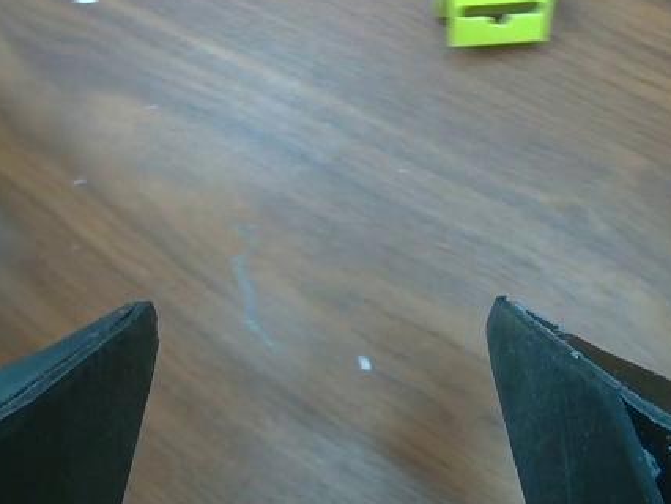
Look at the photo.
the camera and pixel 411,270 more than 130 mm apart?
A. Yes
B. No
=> A
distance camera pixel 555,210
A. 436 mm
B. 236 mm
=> B
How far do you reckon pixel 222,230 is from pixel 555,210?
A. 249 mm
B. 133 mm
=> B
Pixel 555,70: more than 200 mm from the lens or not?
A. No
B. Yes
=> B
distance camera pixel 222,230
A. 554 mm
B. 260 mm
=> B
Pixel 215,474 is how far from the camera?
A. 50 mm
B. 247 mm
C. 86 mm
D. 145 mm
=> B
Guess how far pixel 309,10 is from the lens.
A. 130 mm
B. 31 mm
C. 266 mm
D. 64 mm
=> C
